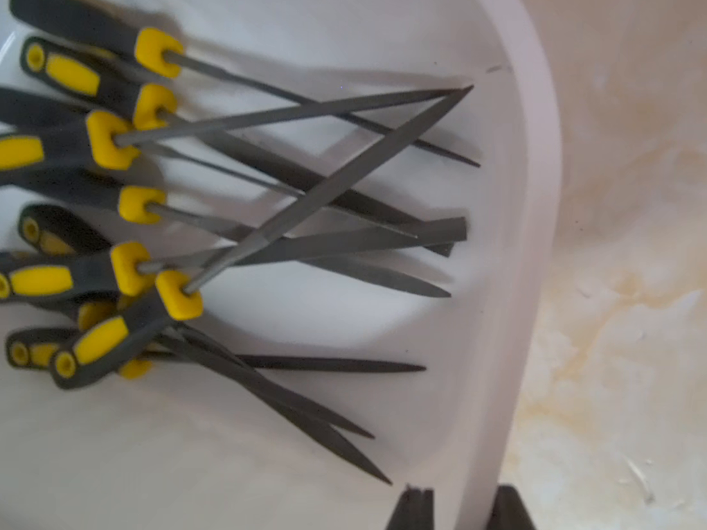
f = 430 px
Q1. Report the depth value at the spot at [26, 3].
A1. 18.2 centimetres

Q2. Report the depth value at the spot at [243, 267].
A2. 16.7 centimetres

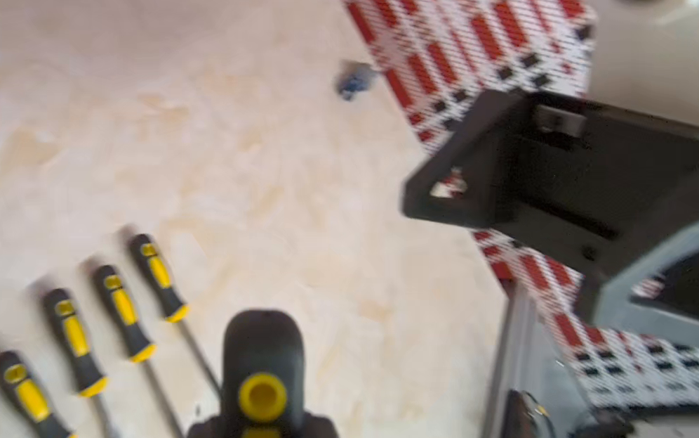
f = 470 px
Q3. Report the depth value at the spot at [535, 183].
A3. 25.3 centimetres

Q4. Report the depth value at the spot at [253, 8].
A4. 49.9 centimetres

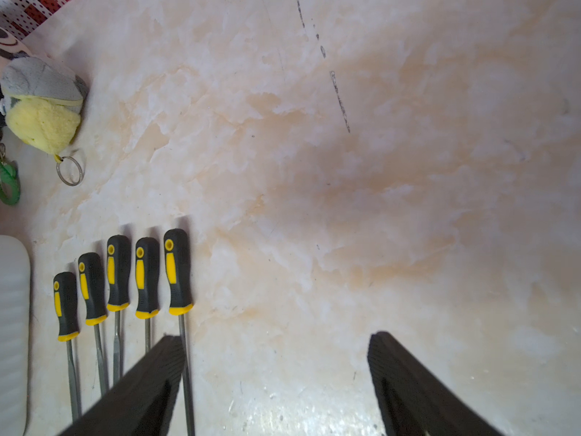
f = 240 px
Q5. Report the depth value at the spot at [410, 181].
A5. 15.2 centimetres

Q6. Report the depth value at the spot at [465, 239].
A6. 14.2 centimetres

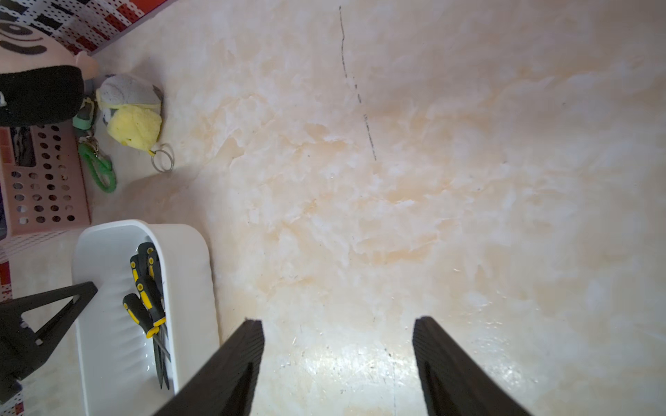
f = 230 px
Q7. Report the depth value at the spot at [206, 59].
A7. 29.0 centimetres

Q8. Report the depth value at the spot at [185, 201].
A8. 30.5 centimetres

